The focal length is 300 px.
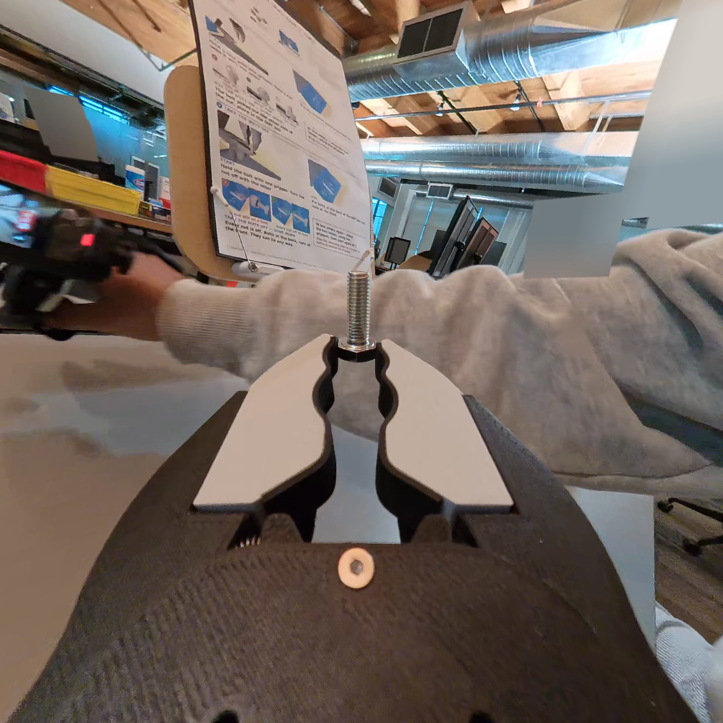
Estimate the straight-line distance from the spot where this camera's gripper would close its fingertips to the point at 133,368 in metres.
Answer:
0.331

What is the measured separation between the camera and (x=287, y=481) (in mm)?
68

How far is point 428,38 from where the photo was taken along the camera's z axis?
8.446ft

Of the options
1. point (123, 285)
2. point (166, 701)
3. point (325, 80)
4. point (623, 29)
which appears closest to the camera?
point (166, 701)

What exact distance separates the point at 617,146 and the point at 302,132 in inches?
200.12

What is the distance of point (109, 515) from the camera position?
190 mm

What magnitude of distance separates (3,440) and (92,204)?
5.153ft

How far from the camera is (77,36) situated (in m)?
4.715

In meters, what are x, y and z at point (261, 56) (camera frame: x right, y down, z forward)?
(-0.137, -0.418, 0.415)

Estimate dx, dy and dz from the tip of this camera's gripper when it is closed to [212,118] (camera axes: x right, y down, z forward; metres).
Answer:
(-0.170, -0.270, 0.204)

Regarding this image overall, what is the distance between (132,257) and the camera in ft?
0.674

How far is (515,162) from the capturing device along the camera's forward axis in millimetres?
4687

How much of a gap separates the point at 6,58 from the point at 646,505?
870.1cm

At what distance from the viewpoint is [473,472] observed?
0.228 feet

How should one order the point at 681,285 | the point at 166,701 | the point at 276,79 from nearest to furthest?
the point at 166,701 < the point at 681,285 < the point at 276,79

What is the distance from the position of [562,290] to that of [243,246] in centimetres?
33.5

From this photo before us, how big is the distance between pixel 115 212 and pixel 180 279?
4.883ft

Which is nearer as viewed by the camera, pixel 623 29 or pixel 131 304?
pixel 131 304

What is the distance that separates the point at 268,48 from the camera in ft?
1.407

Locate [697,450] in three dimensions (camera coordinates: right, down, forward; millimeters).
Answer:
(204, 54, 184)

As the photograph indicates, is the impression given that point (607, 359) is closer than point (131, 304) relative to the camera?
Yes

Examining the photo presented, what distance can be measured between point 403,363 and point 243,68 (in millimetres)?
496

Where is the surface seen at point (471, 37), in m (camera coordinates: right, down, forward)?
(0.882, -2.607, 2.438)

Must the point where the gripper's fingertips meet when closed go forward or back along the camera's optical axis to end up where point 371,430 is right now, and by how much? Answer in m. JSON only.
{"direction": "forward", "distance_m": 0.083}

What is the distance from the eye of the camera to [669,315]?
176mm

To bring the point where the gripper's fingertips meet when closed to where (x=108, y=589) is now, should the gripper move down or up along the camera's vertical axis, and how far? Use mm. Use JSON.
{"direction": "down", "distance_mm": 48}

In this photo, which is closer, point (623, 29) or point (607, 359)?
point (607, 359)
